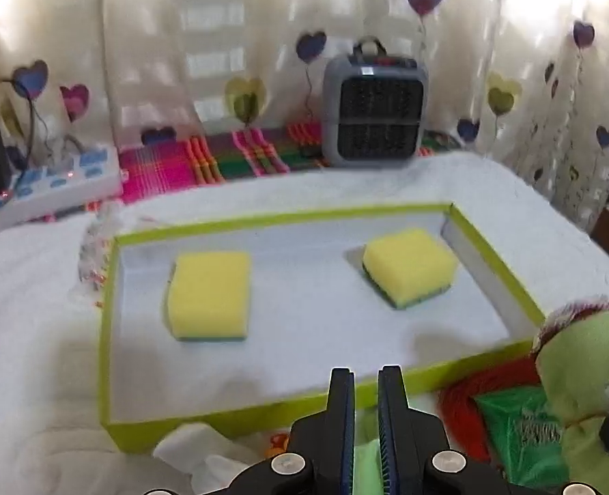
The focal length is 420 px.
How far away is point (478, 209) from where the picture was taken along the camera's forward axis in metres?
0.41

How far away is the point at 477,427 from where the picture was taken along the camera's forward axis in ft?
0.69

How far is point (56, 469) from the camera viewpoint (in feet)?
0.60

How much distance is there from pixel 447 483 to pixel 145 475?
18.4 centimetres

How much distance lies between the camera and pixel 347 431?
91 mm

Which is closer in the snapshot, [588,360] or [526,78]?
[588,360]

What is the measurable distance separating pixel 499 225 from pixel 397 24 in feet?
1.07

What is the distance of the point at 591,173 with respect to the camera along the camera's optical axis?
78.6cm

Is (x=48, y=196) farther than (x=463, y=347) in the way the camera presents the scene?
Yes

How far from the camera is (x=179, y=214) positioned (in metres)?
0.38

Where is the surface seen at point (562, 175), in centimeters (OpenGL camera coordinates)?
(61.1, 18.4, -86.4)

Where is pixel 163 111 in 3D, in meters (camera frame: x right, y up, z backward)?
(-0.178, 0.168, -0.484)

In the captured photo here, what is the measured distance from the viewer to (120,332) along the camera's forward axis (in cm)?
25.8

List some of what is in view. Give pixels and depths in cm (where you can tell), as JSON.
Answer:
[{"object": "lime-edged tray", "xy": [295, 408]}, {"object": "power strip", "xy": [29, 196], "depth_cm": 37.1}, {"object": "grey heater", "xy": [373, 115], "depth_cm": 43.6}]

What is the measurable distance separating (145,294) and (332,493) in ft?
0.81

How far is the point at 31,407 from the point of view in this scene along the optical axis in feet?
0.69

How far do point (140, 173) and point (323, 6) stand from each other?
29.3 centimetres

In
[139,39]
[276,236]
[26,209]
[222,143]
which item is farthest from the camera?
[222,143]
